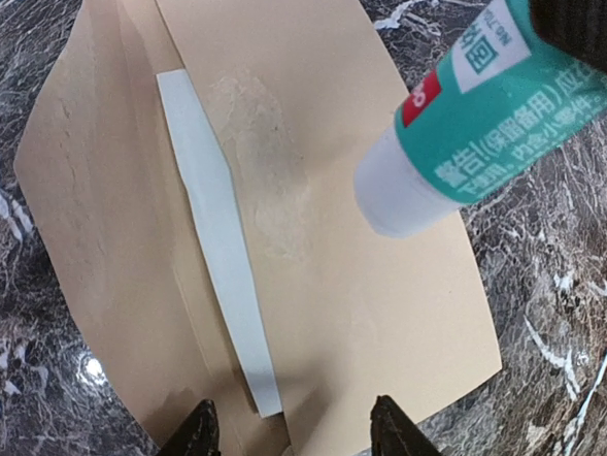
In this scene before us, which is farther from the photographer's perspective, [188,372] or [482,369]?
[482,369]

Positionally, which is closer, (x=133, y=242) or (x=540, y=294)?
(x=133, y=242)

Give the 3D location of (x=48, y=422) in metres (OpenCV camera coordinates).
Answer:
(-0.091, 0.071, 0.091)

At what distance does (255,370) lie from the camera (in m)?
0.109

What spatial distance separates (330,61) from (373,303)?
9.7cm

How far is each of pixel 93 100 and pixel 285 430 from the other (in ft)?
0.445

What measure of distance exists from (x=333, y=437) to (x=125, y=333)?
0.262 feet

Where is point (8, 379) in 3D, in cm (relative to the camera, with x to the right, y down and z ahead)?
(-10.8, 5.6, 9.0)

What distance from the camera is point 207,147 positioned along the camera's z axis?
117mm

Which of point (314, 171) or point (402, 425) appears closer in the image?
point (402, 425)

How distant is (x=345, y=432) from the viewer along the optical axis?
11.2 centimetres

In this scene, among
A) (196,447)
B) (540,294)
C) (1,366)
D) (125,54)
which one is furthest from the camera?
(540,294)

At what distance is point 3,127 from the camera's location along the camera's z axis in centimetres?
10.4

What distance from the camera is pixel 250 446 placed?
4.12 inches

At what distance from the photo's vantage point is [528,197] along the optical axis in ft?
0.492

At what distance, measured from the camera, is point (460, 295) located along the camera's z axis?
0.131 meters

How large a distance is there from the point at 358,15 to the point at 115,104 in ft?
0.373

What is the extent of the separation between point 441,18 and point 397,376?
178 mm

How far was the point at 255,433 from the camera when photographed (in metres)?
0.106

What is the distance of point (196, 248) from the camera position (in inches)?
4.38

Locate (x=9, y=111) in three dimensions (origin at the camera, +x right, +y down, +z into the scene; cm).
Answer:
(-12.2, -4.9, 10.6)

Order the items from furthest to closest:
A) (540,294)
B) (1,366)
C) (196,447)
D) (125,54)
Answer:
(540,294) → (125,54) → (1,366) → (196,447)
